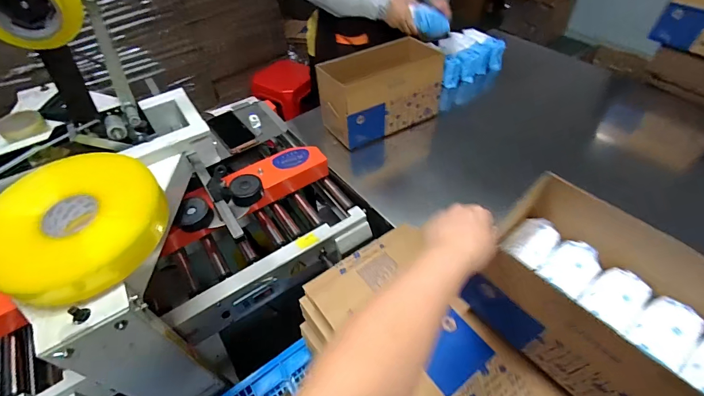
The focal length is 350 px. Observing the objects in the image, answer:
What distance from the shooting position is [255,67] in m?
1.908

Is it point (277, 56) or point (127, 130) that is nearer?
point (127, 130)

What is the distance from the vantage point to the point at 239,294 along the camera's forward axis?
0.772 meters

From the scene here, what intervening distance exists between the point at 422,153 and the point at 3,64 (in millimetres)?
1787

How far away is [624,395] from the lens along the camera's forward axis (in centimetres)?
40.7

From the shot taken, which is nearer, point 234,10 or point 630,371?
point 630,371

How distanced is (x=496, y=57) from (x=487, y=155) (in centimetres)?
44.4

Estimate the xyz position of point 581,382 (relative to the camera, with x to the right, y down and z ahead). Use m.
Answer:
(0.304, 0.245, 0.460)

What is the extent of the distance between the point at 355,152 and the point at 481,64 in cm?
59.0

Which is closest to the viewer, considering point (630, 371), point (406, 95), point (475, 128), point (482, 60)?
point (630, 371)

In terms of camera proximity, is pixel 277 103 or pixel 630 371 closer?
pixel 630 371

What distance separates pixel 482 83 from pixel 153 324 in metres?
1.240

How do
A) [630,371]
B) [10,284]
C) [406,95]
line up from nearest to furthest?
1. [630,371]
2. [10,284]
3. [406,95]

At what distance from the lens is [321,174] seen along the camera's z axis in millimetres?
945

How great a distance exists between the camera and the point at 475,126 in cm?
141.0

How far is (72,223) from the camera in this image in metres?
0.596

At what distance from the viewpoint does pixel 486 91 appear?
1.310 metres

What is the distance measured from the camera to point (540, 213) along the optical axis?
568 mm

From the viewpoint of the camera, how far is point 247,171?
34.60 inches

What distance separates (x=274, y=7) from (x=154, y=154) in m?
1.424

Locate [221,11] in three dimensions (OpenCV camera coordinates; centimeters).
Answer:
(-62.3, -89.0, 165.4)

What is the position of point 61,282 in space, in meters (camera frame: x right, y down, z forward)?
(-0.435, 0.127, 0.519)

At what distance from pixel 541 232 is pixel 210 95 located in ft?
5.855
